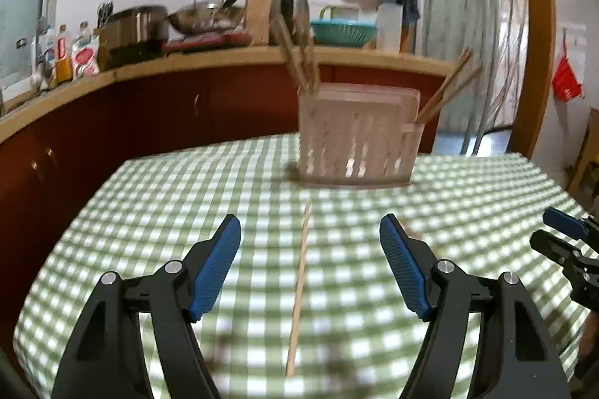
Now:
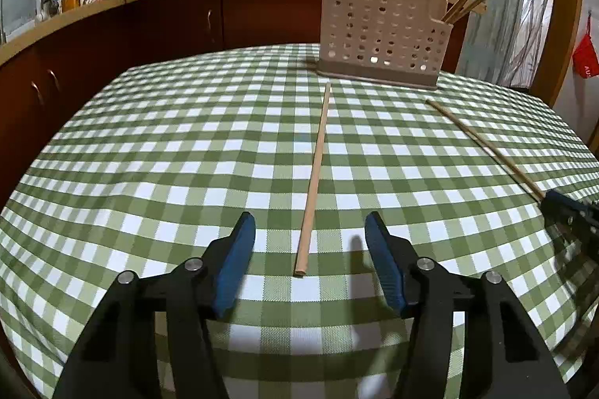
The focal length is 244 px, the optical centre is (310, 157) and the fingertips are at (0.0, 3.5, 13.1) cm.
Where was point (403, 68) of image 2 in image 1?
[377, 176]
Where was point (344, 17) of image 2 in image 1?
[320, 137]
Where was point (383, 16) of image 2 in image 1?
[356, 131]
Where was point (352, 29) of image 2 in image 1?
[328, 147]
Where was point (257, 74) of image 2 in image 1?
[244, 190]
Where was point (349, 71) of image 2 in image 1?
[327, 182]
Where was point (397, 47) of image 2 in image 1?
[370, 157]
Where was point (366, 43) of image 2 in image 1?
[342, 158]
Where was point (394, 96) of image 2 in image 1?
[368, 206]
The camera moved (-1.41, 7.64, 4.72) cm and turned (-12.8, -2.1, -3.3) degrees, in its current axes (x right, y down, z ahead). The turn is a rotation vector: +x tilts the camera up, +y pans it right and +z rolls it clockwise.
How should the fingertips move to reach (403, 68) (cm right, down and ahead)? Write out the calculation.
Same point in image 1: (377, 176)
Lens distortion: too large to triangulate
Estimated depth ~ 30.3 cm
Right of the camera ~ 12.7 cm
Down from the camera ~ -12.2 cm
Offset = (right, down, depth) - fingertips = (12.7, -12.2, 30.3) - (0.0, 3.5, 13.1) = (12.7, -15.7, 17.2) cm
If I closed now, would that point be between the fingertips? no
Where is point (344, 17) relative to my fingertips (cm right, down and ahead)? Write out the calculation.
Same point in image 1: (320, 137)
Lens distortion: too large to triangulate
Estimated depth ~ 26.6 cm
Right of the camera ~ 4.2 cm
Down from the camera ~ -17.4 cm
Offset = (right, down, depth) - fingertips = (4.2, -17.4, 26.6) - (0.0, 3.5, 13.1) = (4.2, -20.9, 13.5) cm
If I closed now, would that point be between the fingertips? no
